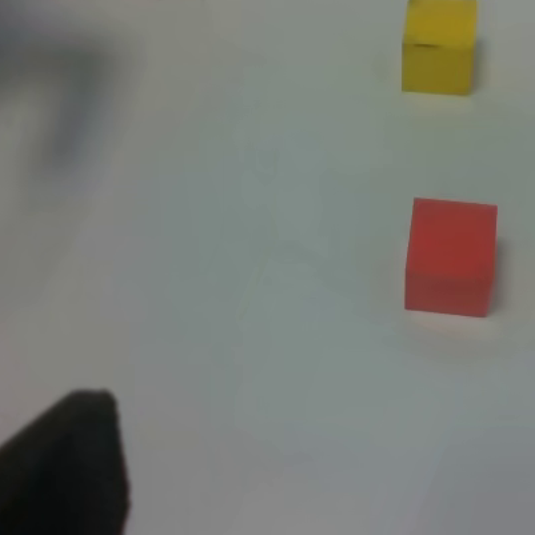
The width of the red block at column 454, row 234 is 0.039 meters.
